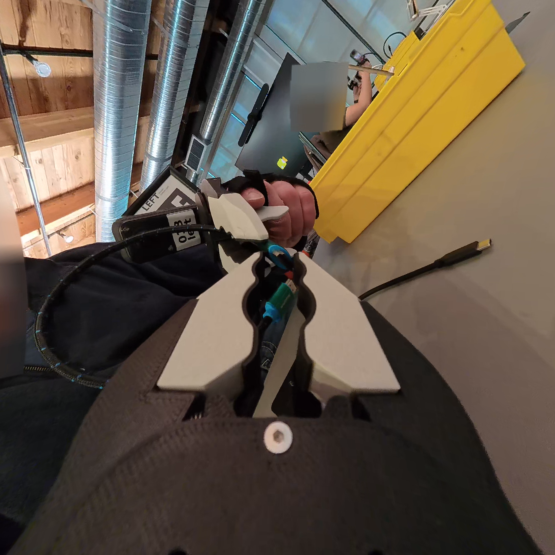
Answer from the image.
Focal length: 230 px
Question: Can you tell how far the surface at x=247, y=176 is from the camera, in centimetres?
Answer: It's roughly 20.8 cm from the lens.

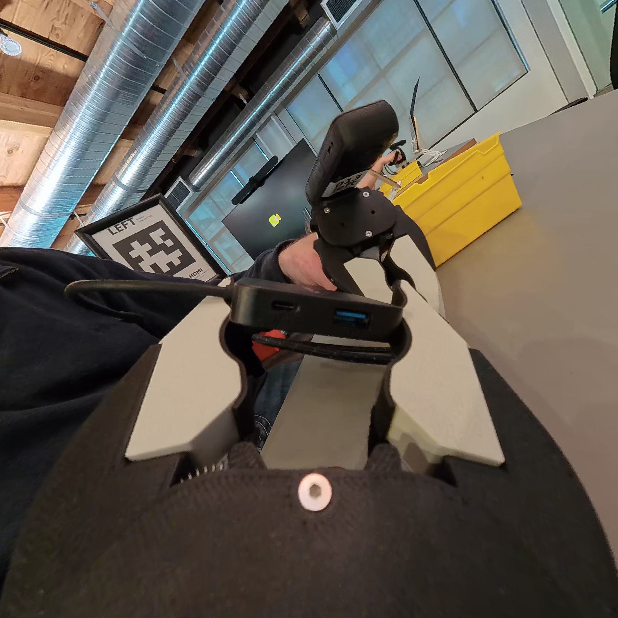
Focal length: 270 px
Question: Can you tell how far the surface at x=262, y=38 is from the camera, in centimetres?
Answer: It's roughly 336.6 cm from the lens.

